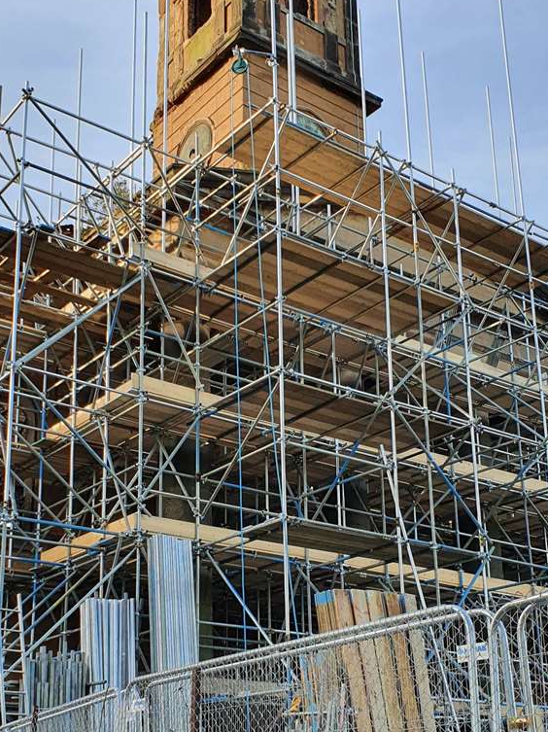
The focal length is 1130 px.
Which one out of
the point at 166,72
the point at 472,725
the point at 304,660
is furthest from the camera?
the point at 166,72

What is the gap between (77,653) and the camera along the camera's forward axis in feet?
42.9

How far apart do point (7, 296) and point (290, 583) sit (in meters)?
6.31

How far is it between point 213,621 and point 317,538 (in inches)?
75.5

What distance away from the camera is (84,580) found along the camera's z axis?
1590 centimetres

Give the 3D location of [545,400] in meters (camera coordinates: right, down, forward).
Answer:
(4.83, 0.64, 20.29)

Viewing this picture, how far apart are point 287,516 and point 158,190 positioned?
605 centimetres

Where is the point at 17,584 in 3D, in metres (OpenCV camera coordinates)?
(-3.85, 3.27, 16.59)

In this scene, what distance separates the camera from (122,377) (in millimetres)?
17826

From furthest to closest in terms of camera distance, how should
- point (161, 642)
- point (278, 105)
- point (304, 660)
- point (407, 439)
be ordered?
1. point (407, 439)
2. point (278, 105)
3. point (161, 642)
4. point (304, 660)

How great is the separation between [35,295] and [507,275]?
882cm

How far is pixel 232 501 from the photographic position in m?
17.3

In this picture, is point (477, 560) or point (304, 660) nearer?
point (304, 660)

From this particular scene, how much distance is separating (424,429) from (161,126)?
11.8 meters

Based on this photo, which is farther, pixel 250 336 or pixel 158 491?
pixel 250 336

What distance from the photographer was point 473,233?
20627 mm

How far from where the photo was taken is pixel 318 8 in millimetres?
28643

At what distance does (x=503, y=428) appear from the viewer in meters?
22.1

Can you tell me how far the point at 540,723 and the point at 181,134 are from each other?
72.1 feet

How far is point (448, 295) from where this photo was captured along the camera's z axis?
1857 cm

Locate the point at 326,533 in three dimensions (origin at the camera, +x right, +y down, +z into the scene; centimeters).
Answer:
(74, 233, 1559)

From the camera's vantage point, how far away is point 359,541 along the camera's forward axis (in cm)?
1637

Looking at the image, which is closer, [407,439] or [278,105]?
[278,105]
